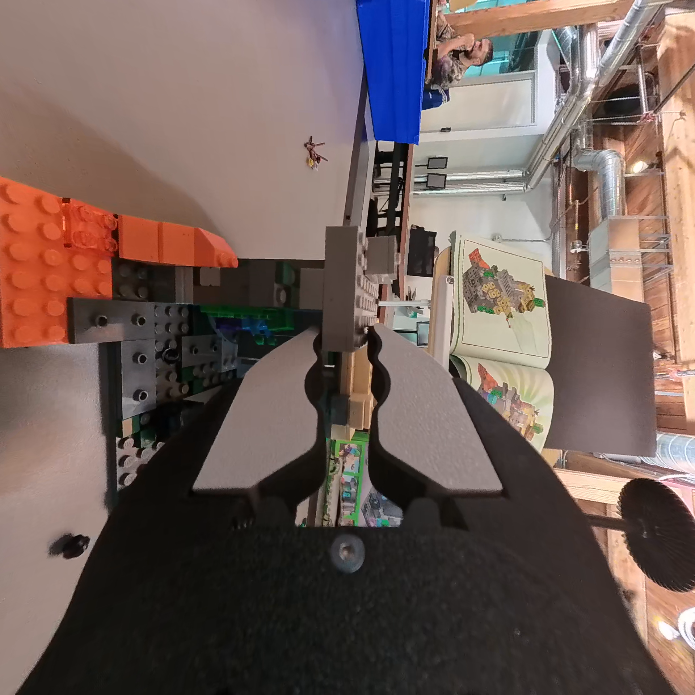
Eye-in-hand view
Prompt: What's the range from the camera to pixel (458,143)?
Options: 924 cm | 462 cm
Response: 462 cm

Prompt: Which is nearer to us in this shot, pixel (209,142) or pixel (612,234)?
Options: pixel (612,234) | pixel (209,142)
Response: pixel (209,142)

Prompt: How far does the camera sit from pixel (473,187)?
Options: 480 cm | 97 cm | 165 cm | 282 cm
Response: 480 cm

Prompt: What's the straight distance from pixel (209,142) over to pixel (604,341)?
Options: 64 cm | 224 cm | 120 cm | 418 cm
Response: 64 cm

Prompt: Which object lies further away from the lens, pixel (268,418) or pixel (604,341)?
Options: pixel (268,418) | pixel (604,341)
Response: pixel (604,341)

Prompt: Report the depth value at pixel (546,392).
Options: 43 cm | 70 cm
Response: 43 cm

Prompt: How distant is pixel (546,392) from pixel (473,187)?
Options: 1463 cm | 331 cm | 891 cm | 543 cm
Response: 543 cm

